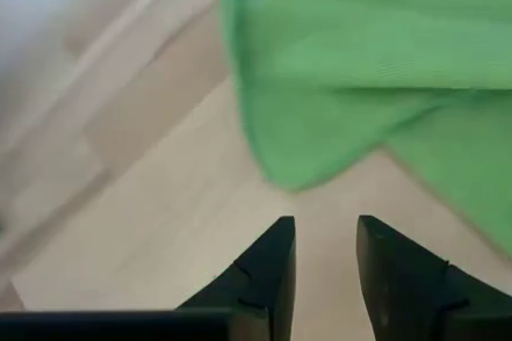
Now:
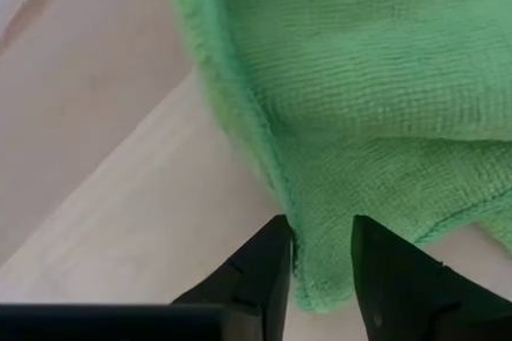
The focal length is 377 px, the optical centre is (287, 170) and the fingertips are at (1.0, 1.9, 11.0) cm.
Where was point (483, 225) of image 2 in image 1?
[387, 146]
